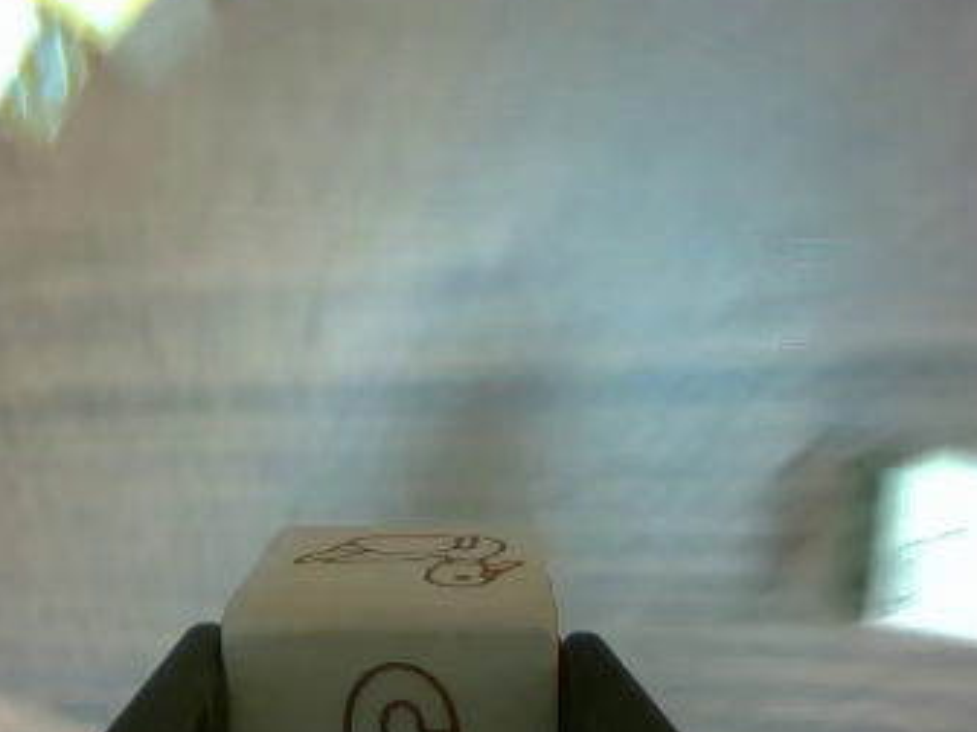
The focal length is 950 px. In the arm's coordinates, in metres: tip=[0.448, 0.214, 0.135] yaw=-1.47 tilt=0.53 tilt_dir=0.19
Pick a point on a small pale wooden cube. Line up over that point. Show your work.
Small pale wooden cube: pixel (391, 620)
Going straight down, the gripper lands at: (422, 681)
Gap right in the image ≈ -0.002 m
Gap up in the image ≈ 0.009 m
Image right, in the arm's axes = (cos(yaw), sin(yaw)) = (cos(-1.47), sin(-1.47)) = (0.101, -0.995)
Image up, in the arm's axes = (-sin(yaw), cos(yaw)) = (0.995, 0.101)
Move = gap right × image right + gap up × image up = -0.002 × (0.101, -0.995) + 0.009 × (0.995, 0.101) = (0.009, 0.003) m
New position = tip + move = (0.448, 0.214) + (0.009, 0.003) = (0.457, 0.217) m
Distance to move = √(0.009² + 0.003²) = 0.009 m
Lined up to begin with (within 0.02 m)? 0.009 < 0.02, so yes
